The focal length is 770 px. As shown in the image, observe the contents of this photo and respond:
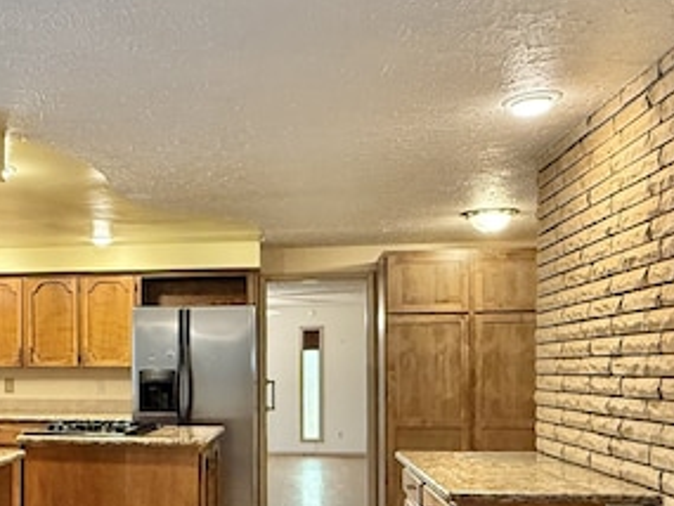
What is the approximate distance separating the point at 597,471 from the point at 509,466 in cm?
34

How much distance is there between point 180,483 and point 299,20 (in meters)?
2.59

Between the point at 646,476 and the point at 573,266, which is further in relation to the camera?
the point at 573,266

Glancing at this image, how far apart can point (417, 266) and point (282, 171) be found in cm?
227

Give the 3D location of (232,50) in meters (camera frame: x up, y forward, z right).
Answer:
(0.61, 2.46, -0.33)

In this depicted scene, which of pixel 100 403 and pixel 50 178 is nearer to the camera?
pixel 50 178

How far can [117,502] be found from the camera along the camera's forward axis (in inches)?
153

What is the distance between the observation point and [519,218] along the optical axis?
5443mm

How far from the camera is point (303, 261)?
6.35m

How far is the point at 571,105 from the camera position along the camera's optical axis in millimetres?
3224

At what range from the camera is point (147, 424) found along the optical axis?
16.8ft

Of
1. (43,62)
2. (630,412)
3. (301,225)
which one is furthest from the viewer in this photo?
(301,225)

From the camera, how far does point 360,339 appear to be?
10.4 metres

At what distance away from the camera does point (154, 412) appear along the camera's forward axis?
550 centimetres

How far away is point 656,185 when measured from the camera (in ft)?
9.30

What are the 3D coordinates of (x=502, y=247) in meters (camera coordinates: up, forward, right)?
(0.01, 6.18, 1.17)

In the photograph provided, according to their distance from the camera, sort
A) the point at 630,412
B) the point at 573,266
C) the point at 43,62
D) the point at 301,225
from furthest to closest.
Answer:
the point at 301,225
the point at 573,266
the point at 630,412
the point at 43,62

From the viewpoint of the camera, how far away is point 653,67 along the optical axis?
287 cm

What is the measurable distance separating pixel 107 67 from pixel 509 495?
1.93 metres

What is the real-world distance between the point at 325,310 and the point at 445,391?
4675mm

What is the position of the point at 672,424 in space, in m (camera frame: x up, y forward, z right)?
(-0.55, 2.62, 1.02)

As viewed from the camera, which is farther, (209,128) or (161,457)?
(161,457)

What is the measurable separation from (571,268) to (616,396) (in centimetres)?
69
